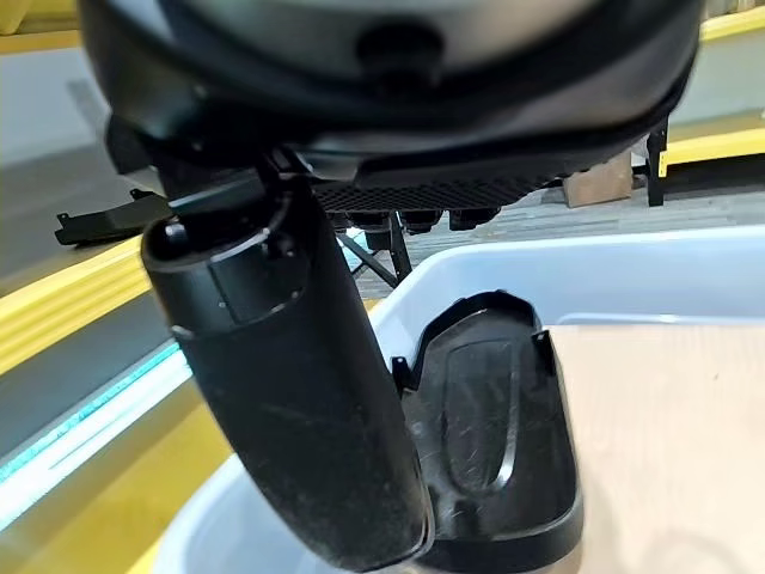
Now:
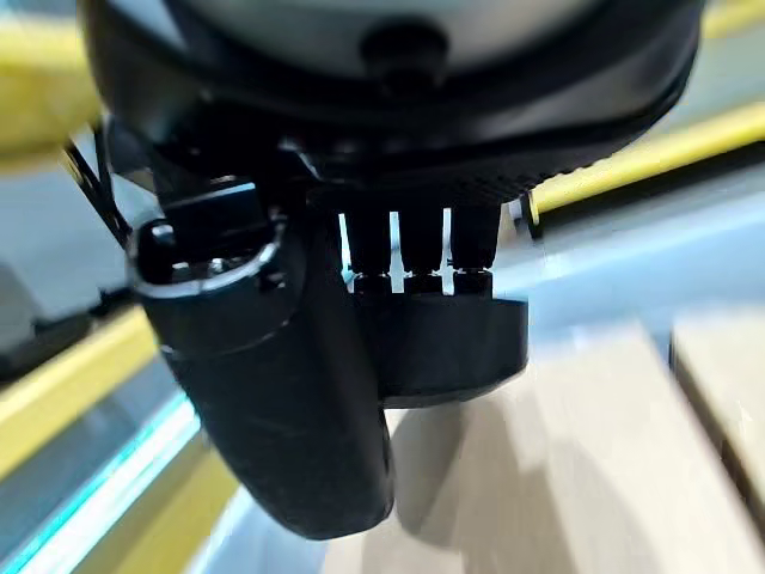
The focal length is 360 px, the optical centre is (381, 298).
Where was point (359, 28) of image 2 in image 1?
on the gripper
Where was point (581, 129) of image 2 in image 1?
on the gripper
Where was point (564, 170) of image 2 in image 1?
on the gripper
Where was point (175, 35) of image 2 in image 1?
on the gripper
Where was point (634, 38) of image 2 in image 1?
on the gripper
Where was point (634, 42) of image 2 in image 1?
on the gripper
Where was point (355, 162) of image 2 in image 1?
on the gripper
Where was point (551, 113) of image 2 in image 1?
on the gripper
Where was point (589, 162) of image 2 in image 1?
on the gripper
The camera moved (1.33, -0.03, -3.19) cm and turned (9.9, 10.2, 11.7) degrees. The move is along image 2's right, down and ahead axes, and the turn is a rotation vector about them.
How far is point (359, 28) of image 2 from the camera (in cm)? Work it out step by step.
Match in image 1: it moves with the camera, so can't triangulate
Depth: about 4.4 cm
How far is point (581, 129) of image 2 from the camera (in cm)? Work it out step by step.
Match in image 1: it moves with the camera, so can't triangulate
Depth: about 5.5 cm
